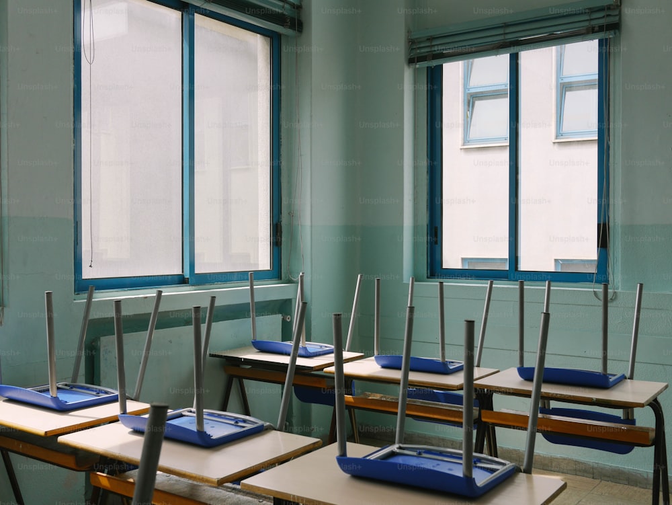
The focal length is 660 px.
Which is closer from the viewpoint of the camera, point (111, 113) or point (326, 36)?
point (111, 113)

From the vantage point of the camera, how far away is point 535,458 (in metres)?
3.81

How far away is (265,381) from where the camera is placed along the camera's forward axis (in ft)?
11.3

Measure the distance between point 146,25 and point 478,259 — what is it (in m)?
2.39

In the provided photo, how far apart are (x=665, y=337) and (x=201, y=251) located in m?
2.49

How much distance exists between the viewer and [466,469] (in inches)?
54.6

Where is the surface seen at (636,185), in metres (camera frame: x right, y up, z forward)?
(1.61, 0.36, 3.54)

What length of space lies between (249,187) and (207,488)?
2.34 m

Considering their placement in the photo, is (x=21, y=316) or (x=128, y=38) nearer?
(x=21, y=316)

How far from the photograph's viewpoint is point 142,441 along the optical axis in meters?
1.87

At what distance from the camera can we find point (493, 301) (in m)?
3.92

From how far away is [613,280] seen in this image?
366cm

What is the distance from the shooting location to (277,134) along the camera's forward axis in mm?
4160

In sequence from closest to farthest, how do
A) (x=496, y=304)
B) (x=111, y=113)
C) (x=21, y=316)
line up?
(x=21, y=316) < (x=111, y=113) < (x=496, y=304)

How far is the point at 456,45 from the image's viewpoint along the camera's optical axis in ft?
13.6

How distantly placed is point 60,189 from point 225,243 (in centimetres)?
118

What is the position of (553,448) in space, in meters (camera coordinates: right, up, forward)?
(1.24, -1.12, 3.76)

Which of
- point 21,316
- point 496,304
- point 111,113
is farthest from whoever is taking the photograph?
point 496,304

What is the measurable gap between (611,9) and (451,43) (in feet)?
3.13

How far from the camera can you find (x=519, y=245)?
160 inches

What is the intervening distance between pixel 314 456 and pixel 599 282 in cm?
256

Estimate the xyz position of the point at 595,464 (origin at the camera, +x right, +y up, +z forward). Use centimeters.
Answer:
(141, -116, 360)

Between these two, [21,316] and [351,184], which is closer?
[21,316]
